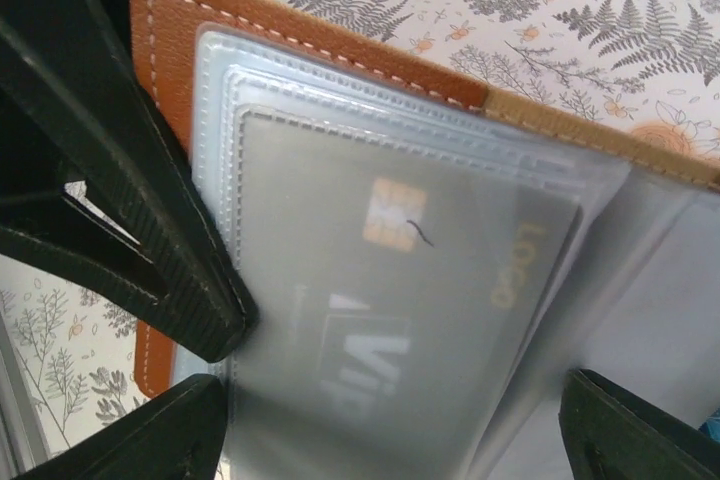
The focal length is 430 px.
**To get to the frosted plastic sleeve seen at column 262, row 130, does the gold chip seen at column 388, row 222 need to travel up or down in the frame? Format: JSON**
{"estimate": "up"}

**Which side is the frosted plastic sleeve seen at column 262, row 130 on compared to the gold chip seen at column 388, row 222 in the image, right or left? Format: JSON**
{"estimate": "left"}

